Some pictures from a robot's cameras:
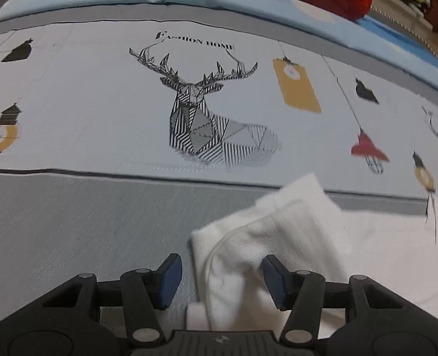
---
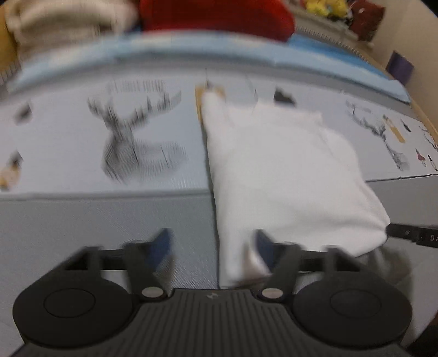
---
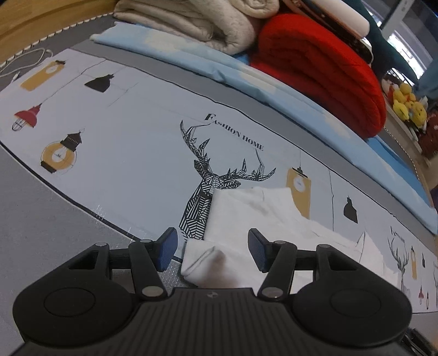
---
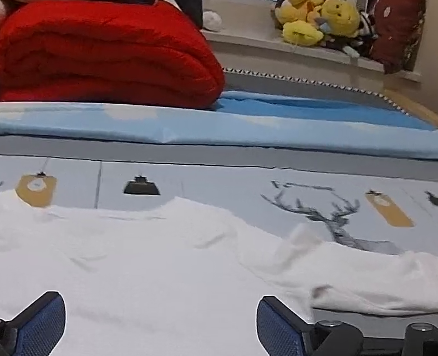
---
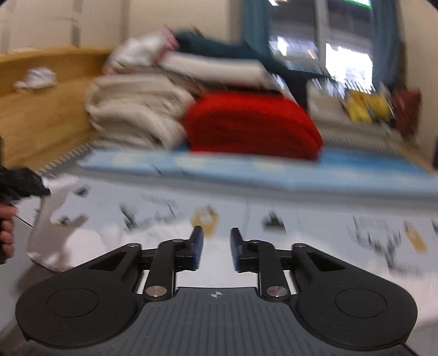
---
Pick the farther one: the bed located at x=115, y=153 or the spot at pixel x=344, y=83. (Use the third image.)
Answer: the spot at pixel x=344, y=83
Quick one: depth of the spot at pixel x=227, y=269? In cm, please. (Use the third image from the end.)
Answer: about 23.9 cm
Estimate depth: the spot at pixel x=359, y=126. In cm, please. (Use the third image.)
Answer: about 62.7 cm
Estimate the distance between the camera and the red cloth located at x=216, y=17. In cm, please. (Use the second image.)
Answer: about 54.8 cm
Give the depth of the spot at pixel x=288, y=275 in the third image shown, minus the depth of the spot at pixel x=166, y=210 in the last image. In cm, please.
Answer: -48.1 cm
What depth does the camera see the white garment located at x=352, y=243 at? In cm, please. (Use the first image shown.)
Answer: about 24.3 cm
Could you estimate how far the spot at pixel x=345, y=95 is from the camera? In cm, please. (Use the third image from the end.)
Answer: about 55.6 cm
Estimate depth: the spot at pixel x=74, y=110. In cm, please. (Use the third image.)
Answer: about 29.3 cm
